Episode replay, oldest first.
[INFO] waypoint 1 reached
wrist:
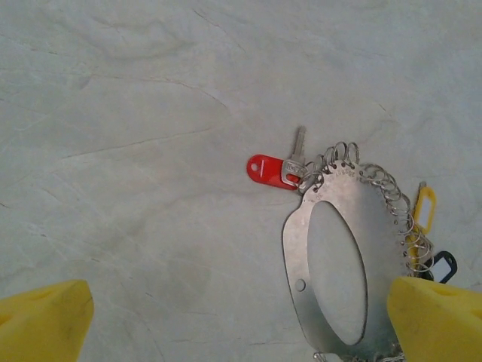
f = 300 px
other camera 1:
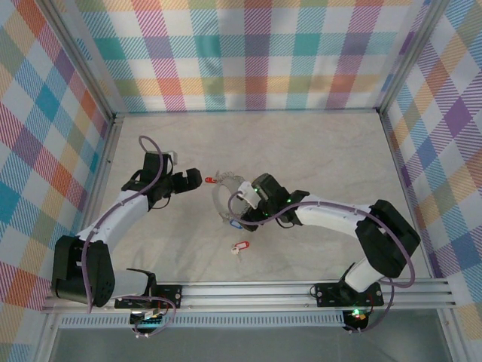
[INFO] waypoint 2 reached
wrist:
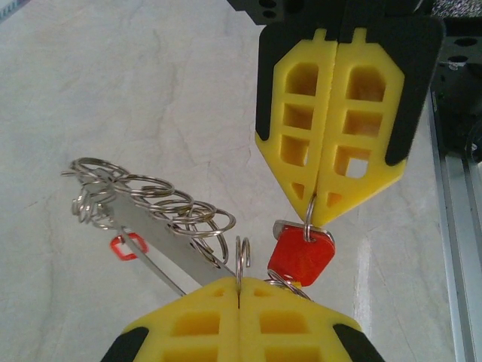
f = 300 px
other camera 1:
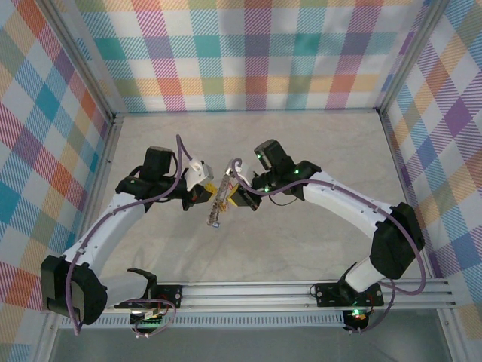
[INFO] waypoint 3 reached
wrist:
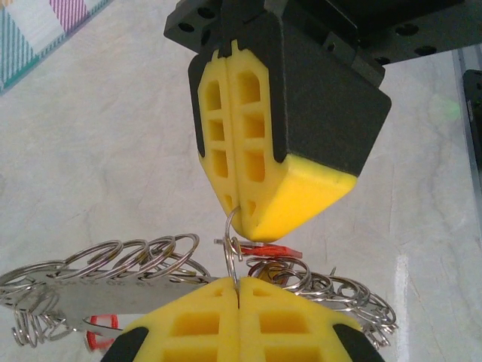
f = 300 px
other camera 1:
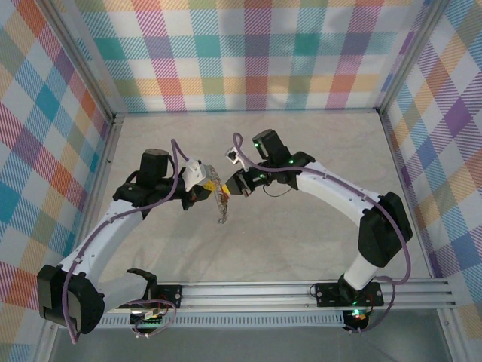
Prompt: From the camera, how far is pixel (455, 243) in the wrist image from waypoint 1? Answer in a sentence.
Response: The camera sees pixel (455, 243) in the wrist image from waypoint 1 at a depth of 29.1 centimetres.

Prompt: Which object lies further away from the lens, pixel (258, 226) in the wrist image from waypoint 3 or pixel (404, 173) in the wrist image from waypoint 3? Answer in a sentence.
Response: Checking pixel (258, 226) in the wrist image from waypoint 3 against pixel (404, 173) in the wrist image from waypoint 3, the farther from the camera turns out to be pixel (404, 173) in the wrist image from waypoint 3.

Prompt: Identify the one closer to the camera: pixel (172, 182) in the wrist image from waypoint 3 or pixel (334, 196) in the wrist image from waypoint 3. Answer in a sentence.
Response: In the depth comparison of pixel (172, 182) in the wrist image from waypoint 3 and pixel (334, 196) in the wrist image from waypoint 3, the closer one is pixel (334, 196) in the wrist image from waypoint 3.

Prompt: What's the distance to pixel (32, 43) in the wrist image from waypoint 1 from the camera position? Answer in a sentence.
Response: The camera sees pixel (32, 43) in the wrist image from waypoint 1 at a depth of 18.6 centimetres.

